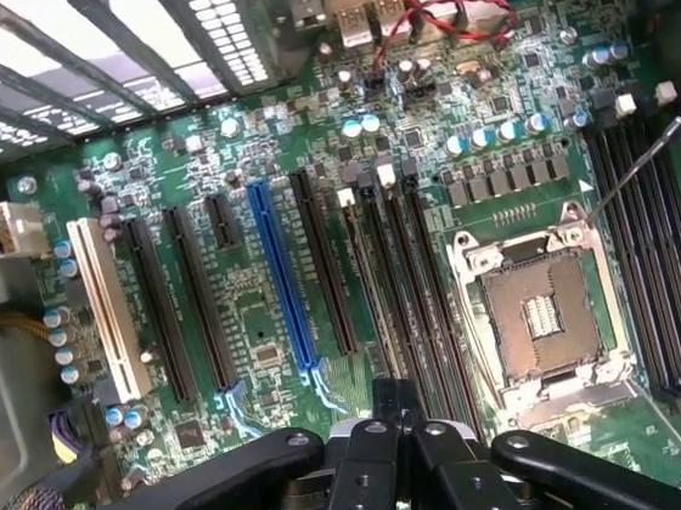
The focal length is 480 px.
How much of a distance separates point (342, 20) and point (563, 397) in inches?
8.08

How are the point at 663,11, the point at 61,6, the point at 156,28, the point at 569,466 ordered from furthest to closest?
1. the point at 663,11
2. the point at 156,28
3. the point at 61,6
4. the point at 569,466

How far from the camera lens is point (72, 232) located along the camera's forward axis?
0.218 meters

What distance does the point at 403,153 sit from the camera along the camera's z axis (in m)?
0.232

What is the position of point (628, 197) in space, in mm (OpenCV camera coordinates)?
(139, -28, 225)

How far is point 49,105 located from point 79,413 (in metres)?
0.133

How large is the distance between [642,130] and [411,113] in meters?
0.113

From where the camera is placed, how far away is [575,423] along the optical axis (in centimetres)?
23.4

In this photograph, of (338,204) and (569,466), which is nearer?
(569,466)

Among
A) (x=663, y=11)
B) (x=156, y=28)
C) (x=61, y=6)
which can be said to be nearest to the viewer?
(x=61, y=6)

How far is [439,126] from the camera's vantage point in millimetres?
231

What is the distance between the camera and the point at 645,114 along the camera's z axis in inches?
8.30

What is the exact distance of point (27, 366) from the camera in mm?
221

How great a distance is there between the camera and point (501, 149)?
0.231 metres

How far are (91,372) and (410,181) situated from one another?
0.178 meters

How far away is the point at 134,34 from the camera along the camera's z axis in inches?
6.11

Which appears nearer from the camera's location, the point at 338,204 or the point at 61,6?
the point at 61,6

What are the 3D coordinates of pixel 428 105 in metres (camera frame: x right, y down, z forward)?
(0.043, -0.073, 0.231)

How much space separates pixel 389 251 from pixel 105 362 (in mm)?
148

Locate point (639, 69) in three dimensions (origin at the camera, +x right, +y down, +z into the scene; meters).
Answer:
(0.148, -0.092, 0.230)

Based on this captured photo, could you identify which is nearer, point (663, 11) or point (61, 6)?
point (61, 6)

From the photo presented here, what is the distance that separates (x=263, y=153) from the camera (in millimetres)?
232

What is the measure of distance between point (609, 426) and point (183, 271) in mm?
223
